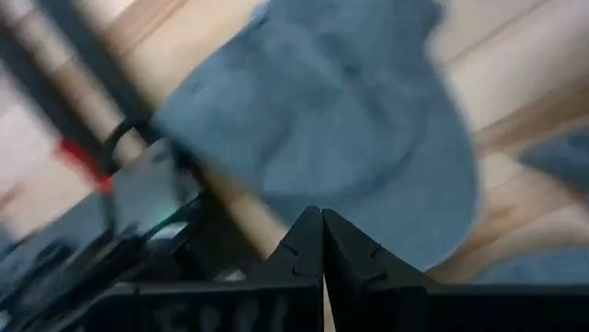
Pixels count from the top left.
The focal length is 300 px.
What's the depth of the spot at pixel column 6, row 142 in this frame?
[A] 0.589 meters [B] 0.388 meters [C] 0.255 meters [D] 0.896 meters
[C] 0.255 meters
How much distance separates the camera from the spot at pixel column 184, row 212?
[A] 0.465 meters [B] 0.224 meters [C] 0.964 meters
[B] 0.224 meters
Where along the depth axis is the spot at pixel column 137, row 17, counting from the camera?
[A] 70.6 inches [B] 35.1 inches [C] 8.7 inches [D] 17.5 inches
[C] 8.7 inches
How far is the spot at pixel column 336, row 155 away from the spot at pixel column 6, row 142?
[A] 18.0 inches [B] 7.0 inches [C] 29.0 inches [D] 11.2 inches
[D] 11.2 inches
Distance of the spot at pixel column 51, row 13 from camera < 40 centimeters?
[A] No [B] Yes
[B] Yes
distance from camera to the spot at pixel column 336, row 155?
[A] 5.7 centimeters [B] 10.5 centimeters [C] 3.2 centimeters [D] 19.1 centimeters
[D] 19.1 centimeters
